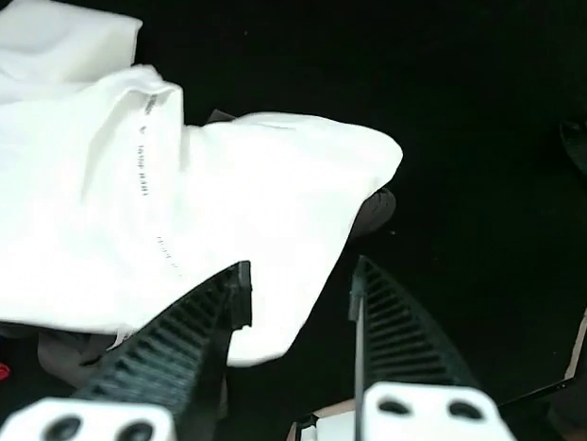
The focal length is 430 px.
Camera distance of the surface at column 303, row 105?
Roughly 30.0 centimetres from the viewpoint.
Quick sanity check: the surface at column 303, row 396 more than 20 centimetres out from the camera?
Yes.
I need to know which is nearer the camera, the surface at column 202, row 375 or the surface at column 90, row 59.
That's the surface at column 202, row 375.
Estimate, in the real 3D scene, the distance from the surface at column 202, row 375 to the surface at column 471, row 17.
29.3 centimetres
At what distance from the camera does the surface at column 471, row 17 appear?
The depth is 28.8 centimetres.
